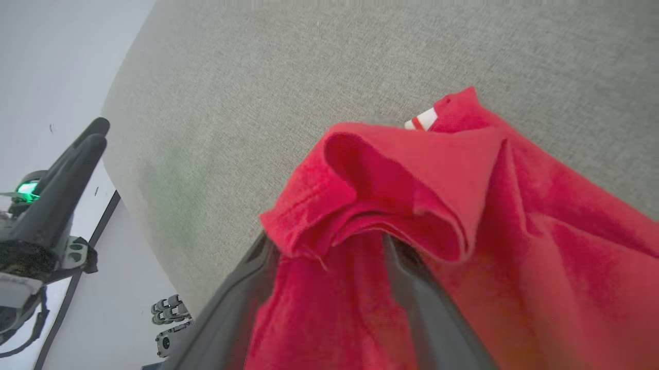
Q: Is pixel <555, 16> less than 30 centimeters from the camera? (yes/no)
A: Yes
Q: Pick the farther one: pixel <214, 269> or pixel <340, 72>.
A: Pixel <214, 269>
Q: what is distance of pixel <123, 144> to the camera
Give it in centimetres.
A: 31.5 centimeters
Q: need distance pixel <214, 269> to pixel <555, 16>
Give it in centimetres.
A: 28.6 centimeters
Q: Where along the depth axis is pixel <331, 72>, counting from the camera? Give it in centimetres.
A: 18.4 centimeters
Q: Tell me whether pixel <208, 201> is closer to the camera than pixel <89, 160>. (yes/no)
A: No
